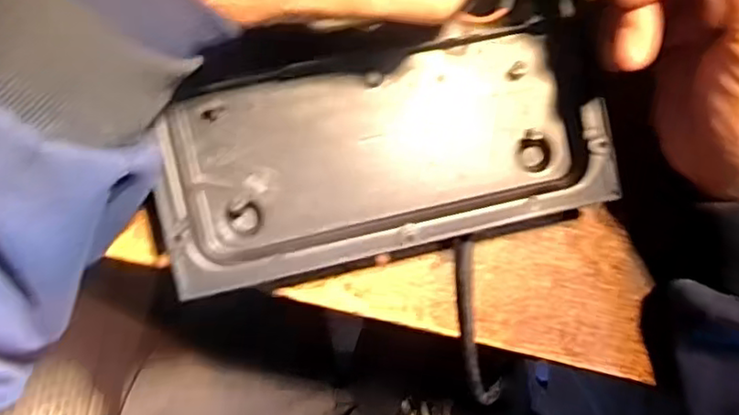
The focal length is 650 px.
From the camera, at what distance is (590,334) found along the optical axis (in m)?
0.32

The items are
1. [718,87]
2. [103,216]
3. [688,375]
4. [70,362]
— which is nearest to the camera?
[718,87]

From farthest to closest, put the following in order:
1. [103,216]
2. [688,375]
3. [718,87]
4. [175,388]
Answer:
[175,388] > [688,375] > [103,216] > [718,87]

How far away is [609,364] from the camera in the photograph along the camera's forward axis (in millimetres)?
321

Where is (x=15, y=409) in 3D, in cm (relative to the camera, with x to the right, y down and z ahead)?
(-53.2, 30.7, 105.2)

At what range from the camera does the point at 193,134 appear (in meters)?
0.29

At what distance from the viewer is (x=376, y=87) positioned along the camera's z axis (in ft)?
0.97

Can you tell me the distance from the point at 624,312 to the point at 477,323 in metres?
0.08

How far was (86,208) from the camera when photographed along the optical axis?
9.47 inches

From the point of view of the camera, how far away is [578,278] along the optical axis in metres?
0.32

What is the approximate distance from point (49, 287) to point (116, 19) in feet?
0.37

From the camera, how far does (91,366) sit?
107.5 cm

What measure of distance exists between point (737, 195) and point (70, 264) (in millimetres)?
260

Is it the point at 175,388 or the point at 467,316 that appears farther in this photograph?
the point at 175,388

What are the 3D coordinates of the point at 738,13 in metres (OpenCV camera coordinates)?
(0.122, -0.065, 0.205)

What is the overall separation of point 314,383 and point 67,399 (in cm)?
65.6

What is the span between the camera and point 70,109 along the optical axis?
0.22 meters

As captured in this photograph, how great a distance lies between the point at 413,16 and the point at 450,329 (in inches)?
6.05

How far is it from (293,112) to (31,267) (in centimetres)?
11.9

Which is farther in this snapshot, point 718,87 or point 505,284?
point 505,284

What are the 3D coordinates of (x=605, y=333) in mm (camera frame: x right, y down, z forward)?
(120, 64, 321)

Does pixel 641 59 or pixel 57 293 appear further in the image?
pixel 57 293

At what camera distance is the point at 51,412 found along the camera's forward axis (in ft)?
3.51
